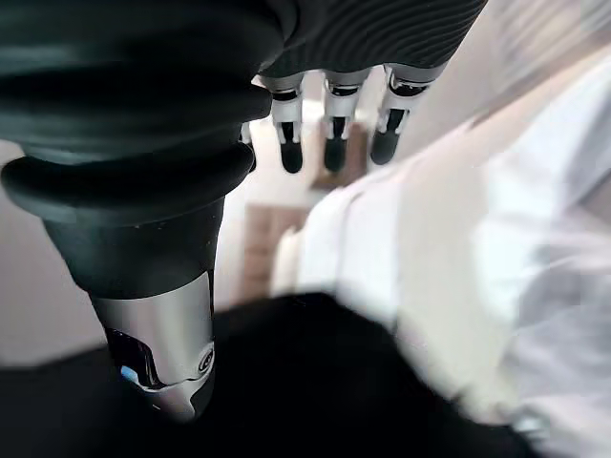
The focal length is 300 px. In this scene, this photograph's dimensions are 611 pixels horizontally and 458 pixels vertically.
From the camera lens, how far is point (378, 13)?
0.235ft

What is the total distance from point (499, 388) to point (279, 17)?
1.554ft

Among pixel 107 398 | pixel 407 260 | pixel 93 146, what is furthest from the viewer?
pixel 407 260

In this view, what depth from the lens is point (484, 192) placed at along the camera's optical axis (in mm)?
432

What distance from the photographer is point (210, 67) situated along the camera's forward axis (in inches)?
1.93

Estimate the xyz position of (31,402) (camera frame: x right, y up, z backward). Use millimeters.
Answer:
(-82, -49, -93)

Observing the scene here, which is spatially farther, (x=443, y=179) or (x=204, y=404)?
(x=443, y=179)

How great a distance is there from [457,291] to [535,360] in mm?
141

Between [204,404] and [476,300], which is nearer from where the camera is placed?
[204,404]

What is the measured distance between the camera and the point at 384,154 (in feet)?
0.559

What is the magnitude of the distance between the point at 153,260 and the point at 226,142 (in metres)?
0.026

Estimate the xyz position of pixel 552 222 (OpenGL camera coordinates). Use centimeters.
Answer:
(28.9, 2.5, -33.2)

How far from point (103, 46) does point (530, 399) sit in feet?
1.473

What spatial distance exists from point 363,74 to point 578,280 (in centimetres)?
33.0

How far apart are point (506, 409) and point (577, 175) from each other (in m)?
0.280

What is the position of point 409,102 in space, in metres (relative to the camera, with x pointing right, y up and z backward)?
(0.054, 0.066, -0.139)

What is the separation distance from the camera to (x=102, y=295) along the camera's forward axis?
0.056 meters

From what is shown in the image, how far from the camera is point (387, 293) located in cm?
67.9

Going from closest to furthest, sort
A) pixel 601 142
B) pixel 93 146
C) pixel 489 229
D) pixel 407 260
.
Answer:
pixel 93 146 → pixel 601 142 → pixel 489 229 → pixel 407 260

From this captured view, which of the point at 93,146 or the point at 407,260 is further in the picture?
the point at 407,260

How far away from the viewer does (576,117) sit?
0.324 m

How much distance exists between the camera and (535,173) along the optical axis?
0.356 metres

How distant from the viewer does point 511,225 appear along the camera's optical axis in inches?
14.83
